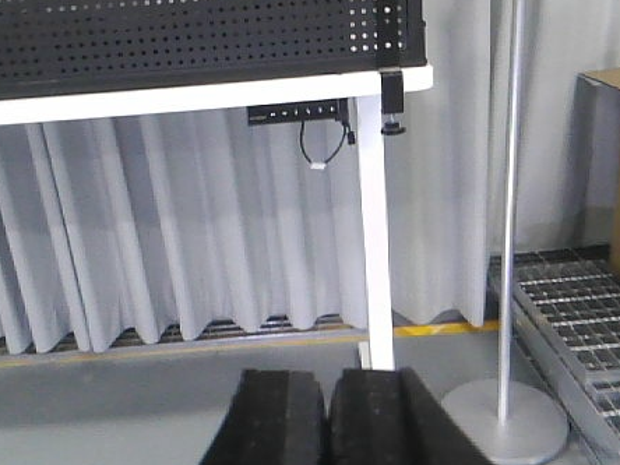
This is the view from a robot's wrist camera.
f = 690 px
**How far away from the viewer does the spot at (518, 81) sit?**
122.8 cm

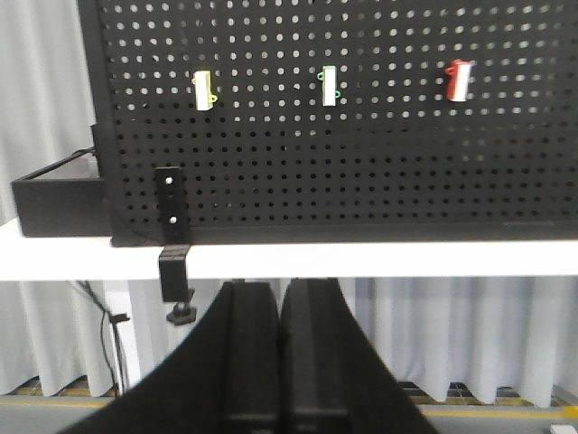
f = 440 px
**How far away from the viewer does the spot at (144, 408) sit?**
6.5 cm

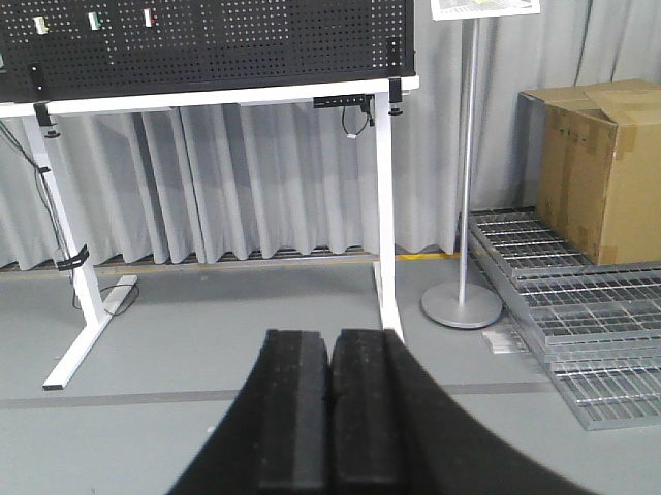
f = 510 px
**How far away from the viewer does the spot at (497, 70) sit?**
202.9 cm

